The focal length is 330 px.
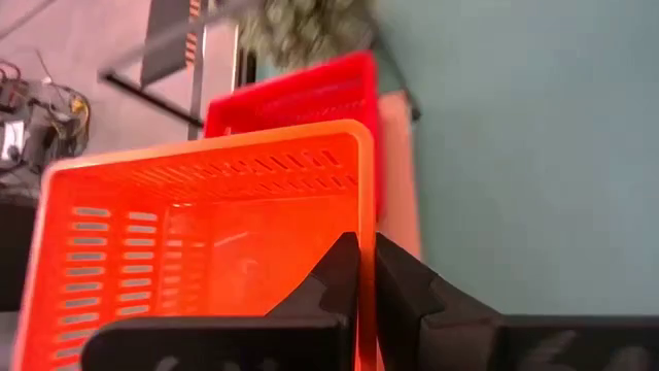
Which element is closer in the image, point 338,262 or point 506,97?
point 338,262

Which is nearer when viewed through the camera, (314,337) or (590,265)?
(314,337)

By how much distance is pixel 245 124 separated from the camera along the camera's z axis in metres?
0.305

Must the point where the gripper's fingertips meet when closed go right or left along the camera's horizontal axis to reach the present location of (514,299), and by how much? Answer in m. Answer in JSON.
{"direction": "right", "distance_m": 0.128}

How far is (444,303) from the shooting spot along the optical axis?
0.063 meters

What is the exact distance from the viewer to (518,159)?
0.269 meters

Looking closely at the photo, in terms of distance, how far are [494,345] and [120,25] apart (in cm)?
295.6

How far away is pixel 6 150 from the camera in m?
2.411

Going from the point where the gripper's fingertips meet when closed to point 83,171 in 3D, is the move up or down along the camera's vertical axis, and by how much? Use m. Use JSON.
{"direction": "up", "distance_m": 0.027}

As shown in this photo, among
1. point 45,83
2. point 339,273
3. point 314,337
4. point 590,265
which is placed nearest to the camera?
point 314,337

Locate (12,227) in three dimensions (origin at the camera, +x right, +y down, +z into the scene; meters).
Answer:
(-1.690, 0.204, 1.746)

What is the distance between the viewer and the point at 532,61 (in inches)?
10.95

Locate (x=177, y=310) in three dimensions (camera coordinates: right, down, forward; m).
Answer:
(-0.086, 0.068, 0.185)

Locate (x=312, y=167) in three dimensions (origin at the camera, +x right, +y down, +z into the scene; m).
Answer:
(-0.008, -0.008, 0.132)

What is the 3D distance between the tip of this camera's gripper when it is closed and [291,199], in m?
0.073

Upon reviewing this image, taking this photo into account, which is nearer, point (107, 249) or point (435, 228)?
point (107, 249)

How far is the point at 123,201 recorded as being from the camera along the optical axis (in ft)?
0.581

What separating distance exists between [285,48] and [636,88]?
0.272 m

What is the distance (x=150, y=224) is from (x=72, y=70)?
307.9 centimetres

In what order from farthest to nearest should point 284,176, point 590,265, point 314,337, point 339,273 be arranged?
1. point 590,265
2. point 284,176
3. point 339,273
4. point 314,337

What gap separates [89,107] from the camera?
89.30 inches

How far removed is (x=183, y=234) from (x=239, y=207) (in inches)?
1.54

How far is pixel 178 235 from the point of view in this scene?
7.64 inches

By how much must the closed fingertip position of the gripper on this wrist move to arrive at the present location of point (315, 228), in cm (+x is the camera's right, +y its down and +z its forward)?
(-1.8, 0.1, 5.6)

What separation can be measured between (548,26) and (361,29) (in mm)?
157

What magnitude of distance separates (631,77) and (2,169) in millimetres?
3399

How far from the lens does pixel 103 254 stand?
16.8 cm
